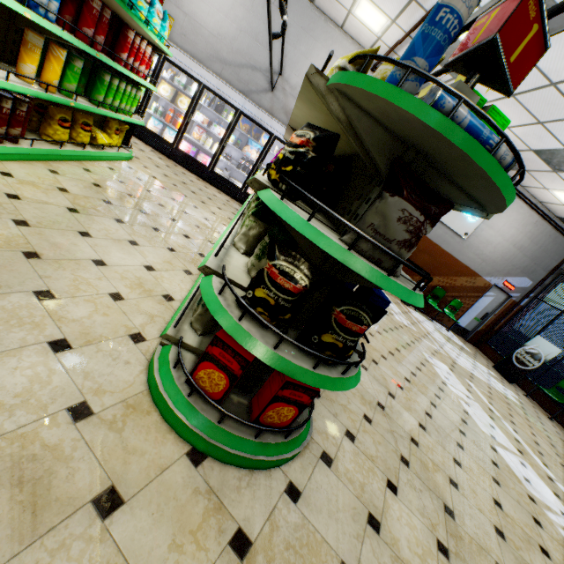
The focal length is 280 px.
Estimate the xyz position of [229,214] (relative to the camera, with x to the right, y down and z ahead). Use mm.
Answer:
(-1163, -1495, 6254)

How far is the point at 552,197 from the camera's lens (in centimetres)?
823

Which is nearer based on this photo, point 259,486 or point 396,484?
point 259,486

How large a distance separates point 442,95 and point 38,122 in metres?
4.43

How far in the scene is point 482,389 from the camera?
6.30m

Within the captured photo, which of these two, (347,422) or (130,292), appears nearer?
(130,292)

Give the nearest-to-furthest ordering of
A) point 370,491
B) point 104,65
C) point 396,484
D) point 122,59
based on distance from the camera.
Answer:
point 370,491 < point 396,484 < point 122,59 < point 104,65

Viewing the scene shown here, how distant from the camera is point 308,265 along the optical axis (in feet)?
4.80

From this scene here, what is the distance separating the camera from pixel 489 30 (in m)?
1.15

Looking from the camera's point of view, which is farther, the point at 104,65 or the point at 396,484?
the point at 104,65

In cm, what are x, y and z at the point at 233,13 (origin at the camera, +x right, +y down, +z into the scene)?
(-122, -670, 704)

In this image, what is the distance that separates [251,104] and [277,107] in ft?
3.75

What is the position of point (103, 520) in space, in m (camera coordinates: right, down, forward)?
(-0.71, 0.94, 1.12)

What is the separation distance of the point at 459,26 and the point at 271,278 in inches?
49.9

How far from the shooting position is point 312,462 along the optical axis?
6.35 ft

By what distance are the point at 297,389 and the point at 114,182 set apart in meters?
3.98

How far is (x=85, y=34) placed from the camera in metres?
2.96

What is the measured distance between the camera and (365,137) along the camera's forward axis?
1352 mm

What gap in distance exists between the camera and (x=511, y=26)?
3.58ft

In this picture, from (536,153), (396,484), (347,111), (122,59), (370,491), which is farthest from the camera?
(536,153)

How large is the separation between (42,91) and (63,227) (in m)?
1.60

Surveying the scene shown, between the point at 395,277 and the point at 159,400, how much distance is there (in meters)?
1.46

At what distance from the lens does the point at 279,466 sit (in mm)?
1764
